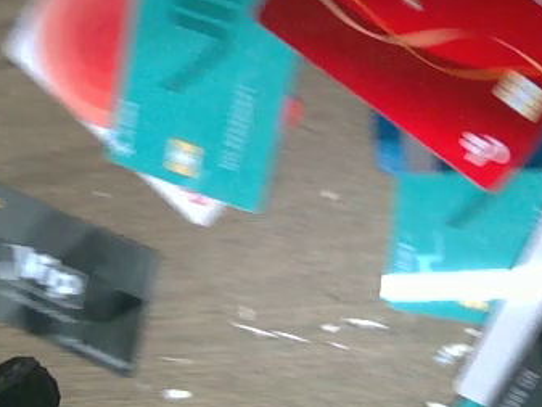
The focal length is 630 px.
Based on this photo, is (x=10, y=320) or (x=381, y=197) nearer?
(x=381, y=197)

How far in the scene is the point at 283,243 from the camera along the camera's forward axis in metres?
0.201

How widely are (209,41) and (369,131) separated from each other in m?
0.054

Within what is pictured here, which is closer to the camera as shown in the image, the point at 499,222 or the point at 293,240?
the point at 499,222

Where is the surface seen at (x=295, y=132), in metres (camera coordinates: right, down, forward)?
(0.008, -0.021, 0.188)

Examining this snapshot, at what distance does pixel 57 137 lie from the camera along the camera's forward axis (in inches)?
8.57

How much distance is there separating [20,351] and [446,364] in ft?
0.530

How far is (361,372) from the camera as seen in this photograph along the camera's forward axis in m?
0.206

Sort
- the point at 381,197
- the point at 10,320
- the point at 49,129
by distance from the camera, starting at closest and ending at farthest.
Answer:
the point at 381,197 → the point at 49,129 → the point at 10,320

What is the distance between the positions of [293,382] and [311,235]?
0.178 ft

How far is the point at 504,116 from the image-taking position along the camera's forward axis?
0.164m

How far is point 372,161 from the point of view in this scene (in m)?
0.183

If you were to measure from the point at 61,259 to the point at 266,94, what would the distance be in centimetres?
10.0

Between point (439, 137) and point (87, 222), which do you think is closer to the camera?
point (439, 137)

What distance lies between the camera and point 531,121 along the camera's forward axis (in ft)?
0.531

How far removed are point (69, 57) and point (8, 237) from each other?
7.3 cm

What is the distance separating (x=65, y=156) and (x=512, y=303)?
152 mm

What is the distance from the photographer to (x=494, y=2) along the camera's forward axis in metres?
0.156

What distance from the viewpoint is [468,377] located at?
0.192 m

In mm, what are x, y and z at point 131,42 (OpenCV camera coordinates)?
(-43, -50, 197)

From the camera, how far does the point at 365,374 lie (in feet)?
0.676

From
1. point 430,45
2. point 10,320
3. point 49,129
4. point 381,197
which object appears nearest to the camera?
point 430,45

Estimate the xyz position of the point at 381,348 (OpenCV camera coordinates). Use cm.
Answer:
(3.6, 4.6, 20.1)
